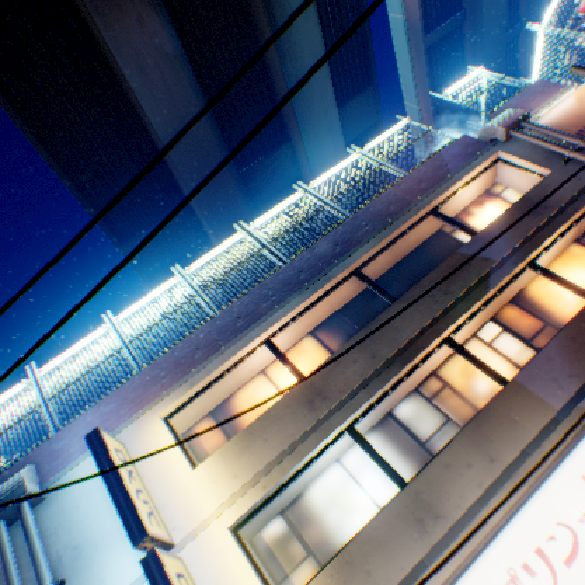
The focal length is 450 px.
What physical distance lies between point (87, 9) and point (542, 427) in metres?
18.9

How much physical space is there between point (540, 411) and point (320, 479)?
4.45 meters

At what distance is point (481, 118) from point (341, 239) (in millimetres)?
9445

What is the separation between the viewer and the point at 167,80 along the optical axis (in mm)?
19056

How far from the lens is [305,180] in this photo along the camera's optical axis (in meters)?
27.4

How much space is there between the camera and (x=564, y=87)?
13.4 m

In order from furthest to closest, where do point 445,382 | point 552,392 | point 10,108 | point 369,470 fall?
1. point 10,108
2. point 445,382
3. point 369,470
4. point 552,392

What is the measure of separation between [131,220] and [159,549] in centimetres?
1869

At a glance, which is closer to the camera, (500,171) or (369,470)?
(369,470)

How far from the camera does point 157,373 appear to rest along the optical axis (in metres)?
10.7

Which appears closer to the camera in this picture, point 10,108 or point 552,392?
point 552,392

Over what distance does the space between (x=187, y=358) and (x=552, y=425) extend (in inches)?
305

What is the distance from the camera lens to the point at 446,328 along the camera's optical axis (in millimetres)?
9243

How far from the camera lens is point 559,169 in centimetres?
1128

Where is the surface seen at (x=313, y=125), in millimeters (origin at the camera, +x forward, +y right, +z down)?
(24289, 1238, -8956)

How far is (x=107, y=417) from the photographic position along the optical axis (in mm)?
10311

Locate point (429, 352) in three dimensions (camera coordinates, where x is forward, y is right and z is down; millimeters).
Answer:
(9212, 2927, 1273)

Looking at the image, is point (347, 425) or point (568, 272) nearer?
point (347, 425)

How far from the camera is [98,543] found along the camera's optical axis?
27.9ft

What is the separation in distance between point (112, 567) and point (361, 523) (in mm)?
4486

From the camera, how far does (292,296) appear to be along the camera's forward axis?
11.0 metres

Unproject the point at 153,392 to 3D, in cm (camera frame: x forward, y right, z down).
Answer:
(1040, -307, 225)

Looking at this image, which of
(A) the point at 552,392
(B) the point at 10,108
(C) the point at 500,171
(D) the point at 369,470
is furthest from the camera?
(B) the point at 10,108
